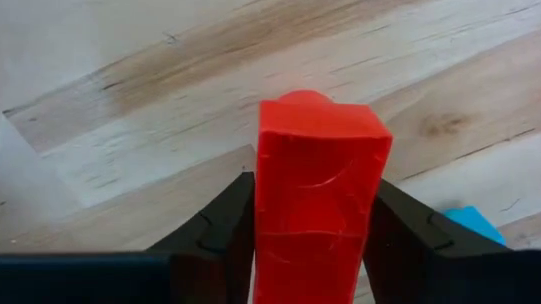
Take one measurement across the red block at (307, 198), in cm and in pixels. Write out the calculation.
Physical size ≈ 3.0 cm
Edges: (255, 195), (371, 202)
Size in pixels = √((371 - 255)² + (202 - 195)²) = 116 px
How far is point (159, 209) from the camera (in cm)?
12.5
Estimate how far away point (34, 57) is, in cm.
9.7
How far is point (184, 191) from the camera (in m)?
0.12
